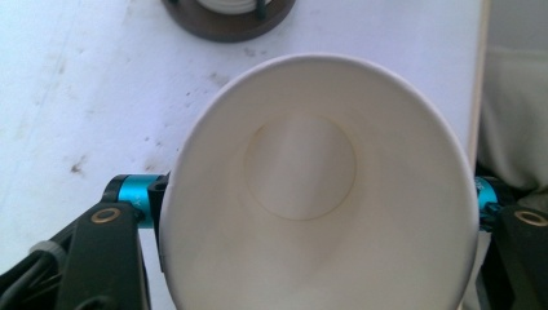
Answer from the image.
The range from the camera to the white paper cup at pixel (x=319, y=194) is 11 cm.
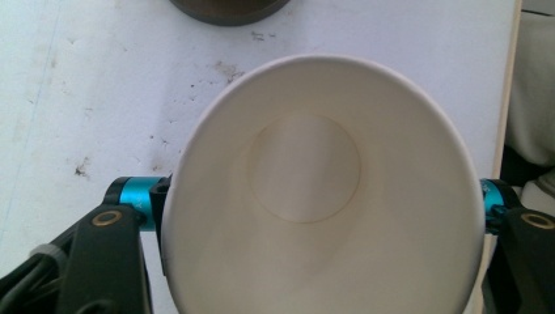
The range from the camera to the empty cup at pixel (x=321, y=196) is 12 cm.
